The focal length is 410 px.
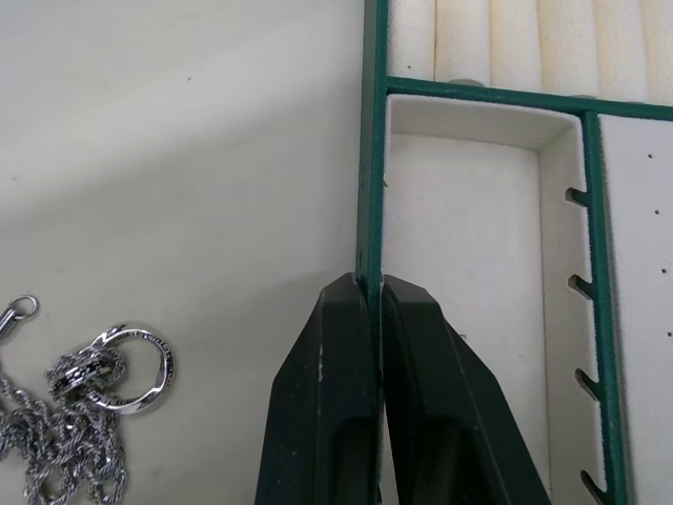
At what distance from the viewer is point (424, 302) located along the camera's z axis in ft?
0.254

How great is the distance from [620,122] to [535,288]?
0.163 ft

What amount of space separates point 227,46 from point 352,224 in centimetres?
6.7

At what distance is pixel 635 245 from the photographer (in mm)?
101

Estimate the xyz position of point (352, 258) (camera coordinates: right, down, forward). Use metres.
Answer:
(0.004, 0.003, 0.113)

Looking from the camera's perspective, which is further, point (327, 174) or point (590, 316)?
point (327, 174)

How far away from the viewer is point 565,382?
3.96 inches

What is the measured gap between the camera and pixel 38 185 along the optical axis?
0.109m

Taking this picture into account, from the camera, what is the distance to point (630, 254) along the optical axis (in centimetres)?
10.0

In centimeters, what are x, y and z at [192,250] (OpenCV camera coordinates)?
(-3.9, 0.1, 11.2)

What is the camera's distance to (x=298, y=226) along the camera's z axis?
11.6 centimetres

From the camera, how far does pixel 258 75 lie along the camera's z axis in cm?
12.3

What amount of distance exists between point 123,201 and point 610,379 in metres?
0.130

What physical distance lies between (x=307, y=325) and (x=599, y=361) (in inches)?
2.73

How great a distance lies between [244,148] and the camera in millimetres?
119

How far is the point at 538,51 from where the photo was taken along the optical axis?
0.115 m

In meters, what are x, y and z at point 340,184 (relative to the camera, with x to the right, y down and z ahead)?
(0.001, -0.018, 0.117)

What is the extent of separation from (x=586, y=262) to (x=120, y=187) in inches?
4.86

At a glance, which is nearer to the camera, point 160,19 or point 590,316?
point 590,316
